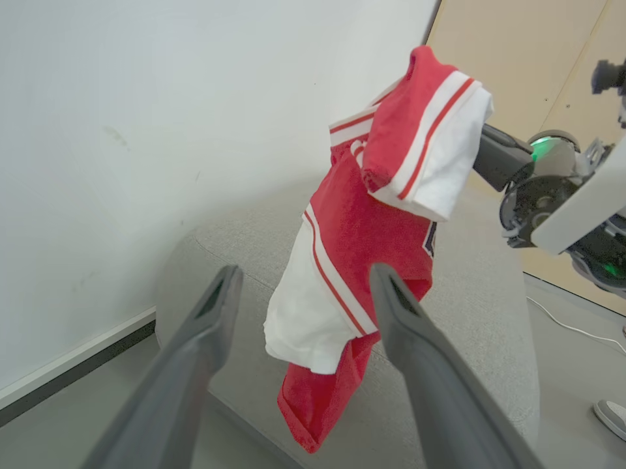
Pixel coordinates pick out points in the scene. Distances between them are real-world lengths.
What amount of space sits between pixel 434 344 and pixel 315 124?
918 millimetres

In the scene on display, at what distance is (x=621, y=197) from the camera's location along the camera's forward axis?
6.11 inches

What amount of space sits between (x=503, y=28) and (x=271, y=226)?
51.32 inches

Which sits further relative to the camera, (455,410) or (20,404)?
(20,404)

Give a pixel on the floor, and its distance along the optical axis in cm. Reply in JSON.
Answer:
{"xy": [565, 372], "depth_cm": 93.4}

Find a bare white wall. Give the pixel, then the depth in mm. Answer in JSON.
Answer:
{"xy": [11, 162], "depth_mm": 340}

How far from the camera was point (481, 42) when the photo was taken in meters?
1.272

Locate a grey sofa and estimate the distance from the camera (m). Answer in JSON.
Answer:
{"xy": [481, 313], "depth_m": 0.456}

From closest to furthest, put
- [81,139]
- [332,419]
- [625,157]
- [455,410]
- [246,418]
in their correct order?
[455,410]
[625,157]
[332,419]
[81,139]
[246,418]

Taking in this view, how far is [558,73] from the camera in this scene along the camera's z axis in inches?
46.93

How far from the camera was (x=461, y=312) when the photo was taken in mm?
448

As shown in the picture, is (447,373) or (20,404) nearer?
(447,373)

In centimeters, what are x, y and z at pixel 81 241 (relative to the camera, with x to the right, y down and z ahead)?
(-34.4, 1.0, 45.3)

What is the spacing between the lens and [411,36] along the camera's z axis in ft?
4.302

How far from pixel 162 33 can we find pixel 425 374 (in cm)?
53.5

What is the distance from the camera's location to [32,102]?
0.337m

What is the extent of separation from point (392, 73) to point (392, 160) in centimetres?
130.3

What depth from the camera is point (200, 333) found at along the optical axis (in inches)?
3.01

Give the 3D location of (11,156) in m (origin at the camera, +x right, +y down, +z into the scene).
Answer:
(-0.341, -0.089, 0.338)

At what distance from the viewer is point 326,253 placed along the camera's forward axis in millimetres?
225
